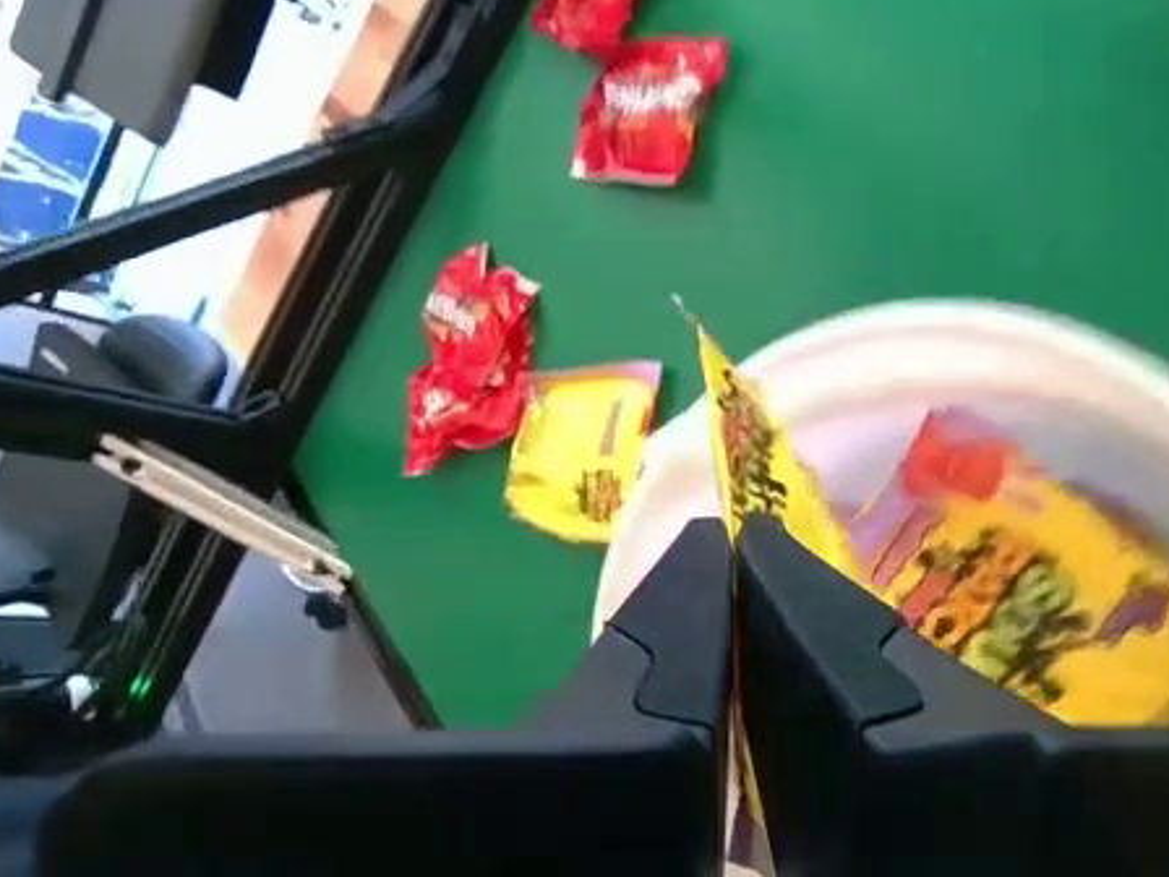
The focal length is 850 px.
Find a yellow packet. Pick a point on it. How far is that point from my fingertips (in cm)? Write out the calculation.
Where the fingertips would meet: at (739, 551), depth ~ 10.9 cm
Yellow packet: at (575, 458), depth ~ 36.4 cm
Ahead = object depth - fingertip depth = 36.4 - 10.9 = 25.5 cm
Right of the fingertips ~ -4.5 cm
Down from the fingertips ~ 0.3 cm
Straight-line distance = sqrt(ahead**2 + right**2 + down**2) = sqrt(25.5**2 + (-4.5)**2 + 0.3**2) = 25.9 cm
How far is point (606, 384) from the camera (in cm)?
36.6
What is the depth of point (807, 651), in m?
0.069
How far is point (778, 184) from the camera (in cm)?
33.9
